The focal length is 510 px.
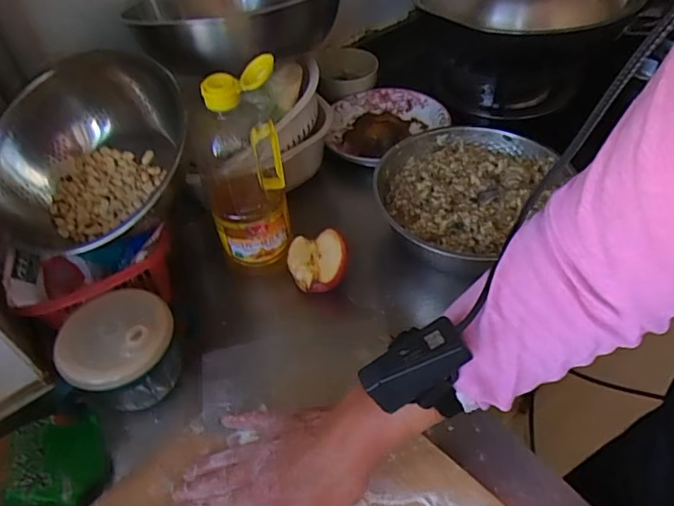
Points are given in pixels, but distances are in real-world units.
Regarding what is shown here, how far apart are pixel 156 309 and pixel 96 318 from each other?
0.055 meters

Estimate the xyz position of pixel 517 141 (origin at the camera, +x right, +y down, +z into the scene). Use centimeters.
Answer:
(23.4, -14.4, 65.7)

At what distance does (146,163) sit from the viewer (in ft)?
1.853

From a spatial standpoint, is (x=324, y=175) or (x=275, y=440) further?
(x=324, y=175)

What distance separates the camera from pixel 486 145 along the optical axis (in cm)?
67.8

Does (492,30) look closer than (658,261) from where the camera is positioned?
No

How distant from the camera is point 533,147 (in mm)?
644

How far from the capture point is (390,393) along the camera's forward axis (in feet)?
1.085

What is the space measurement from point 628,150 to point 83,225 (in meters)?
0.501

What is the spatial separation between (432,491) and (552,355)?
179 millimetres

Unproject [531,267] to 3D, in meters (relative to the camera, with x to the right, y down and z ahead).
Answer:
(0.125, 0.009, 0.327)

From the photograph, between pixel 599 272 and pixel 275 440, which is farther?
pixel 275 440

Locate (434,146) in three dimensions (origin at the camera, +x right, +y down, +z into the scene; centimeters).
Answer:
(13.0, -14.3, 68.1)

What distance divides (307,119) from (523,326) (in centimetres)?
42.2

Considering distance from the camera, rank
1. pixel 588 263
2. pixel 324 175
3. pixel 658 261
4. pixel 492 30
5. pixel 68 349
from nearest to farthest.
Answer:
pixel 658 261, pixel 588 263, pixel 68 349, pixel 492 30, pixel 324 175

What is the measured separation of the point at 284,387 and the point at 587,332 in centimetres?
29.2

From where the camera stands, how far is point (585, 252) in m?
0.300

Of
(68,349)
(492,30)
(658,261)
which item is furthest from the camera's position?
(492,30)

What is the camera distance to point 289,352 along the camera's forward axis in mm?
530

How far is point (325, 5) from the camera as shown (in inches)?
21.17

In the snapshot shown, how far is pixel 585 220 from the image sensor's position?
29.4cm

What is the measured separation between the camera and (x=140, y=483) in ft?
1.485

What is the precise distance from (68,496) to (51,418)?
86mm
